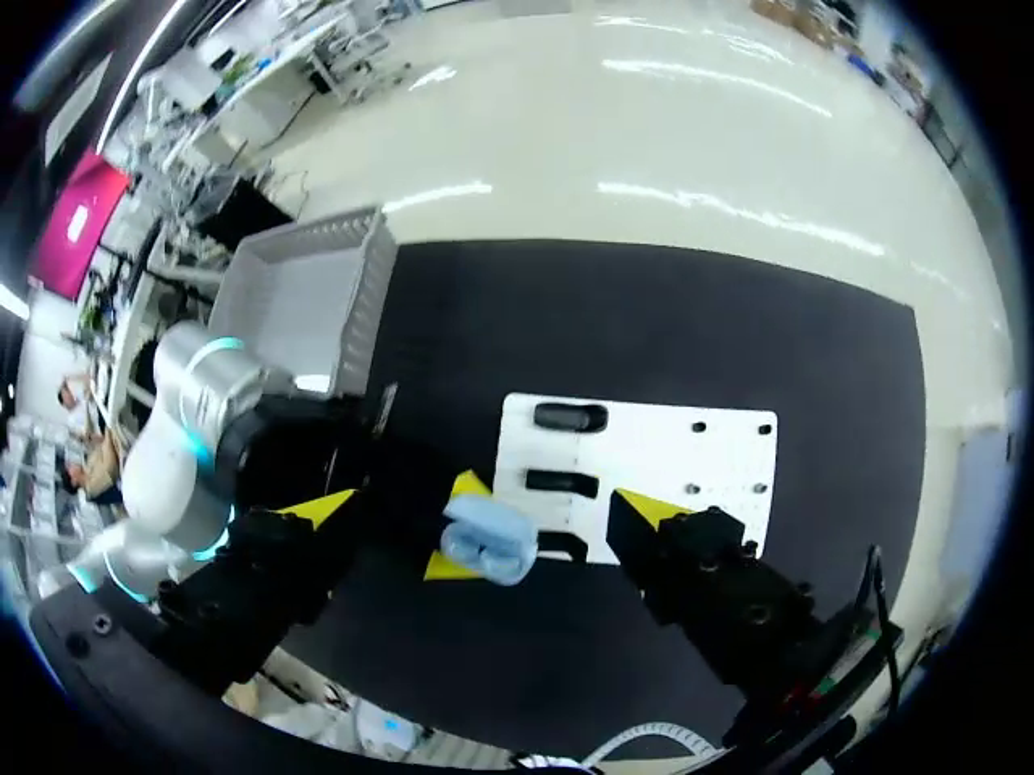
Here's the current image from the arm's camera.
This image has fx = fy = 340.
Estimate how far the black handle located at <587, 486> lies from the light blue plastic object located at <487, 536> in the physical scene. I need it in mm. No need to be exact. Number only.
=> 156
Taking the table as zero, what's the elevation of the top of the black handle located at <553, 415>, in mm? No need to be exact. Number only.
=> 37
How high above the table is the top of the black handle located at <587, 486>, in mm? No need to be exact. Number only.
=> 38
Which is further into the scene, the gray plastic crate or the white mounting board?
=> gray plastic crate
